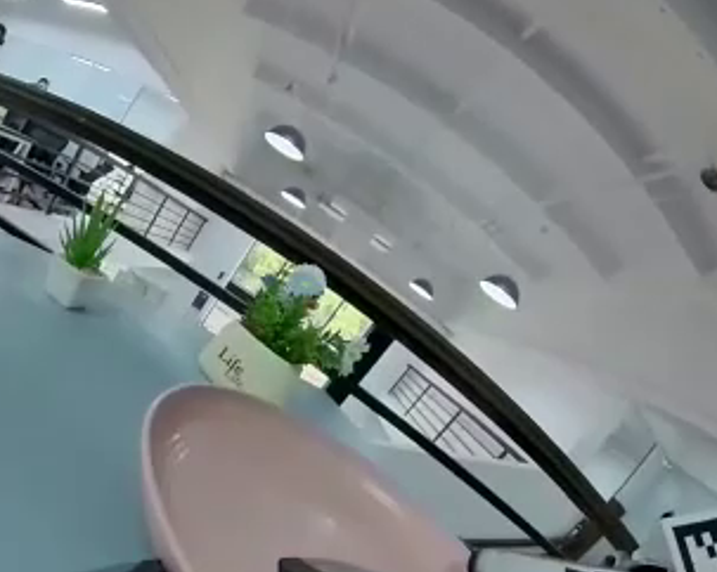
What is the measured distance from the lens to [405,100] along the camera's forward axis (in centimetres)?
445.9

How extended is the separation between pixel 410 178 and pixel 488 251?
62.15 inches

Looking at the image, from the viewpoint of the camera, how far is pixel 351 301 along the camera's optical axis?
0.886 metres

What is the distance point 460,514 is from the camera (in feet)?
8.501

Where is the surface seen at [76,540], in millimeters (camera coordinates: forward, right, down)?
(99, -122, 114)

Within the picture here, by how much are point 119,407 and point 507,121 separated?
14.926ft

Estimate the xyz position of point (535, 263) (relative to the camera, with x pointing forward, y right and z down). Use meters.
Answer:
(5.417, 2.528, -0.388)

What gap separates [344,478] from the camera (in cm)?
19.0

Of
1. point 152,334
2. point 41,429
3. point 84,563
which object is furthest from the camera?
point 152,334

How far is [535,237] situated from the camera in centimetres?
505.6

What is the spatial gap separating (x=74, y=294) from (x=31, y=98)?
3.077 ft

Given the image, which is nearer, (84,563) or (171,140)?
(84,563)

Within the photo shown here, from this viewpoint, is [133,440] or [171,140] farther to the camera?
[171,140]

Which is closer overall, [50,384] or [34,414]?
[34,414]

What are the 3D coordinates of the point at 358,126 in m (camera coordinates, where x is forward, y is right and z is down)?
(5.206, 0.089, -2.217)

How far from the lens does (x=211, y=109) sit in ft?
15.851

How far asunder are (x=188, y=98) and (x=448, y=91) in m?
3.060

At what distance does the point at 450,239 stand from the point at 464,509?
424.7cm

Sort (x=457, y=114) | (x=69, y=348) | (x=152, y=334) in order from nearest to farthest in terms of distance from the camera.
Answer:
1. (x=69, y=348)
2. (x=152, y=334)
3. (x=457, y=114)

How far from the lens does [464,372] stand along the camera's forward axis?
35.86 inches

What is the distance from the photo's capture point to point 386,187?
19.216 feet

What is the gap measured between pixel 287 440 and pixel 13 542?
14.5cm

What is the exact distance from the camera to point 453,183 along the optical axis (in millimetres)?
5205
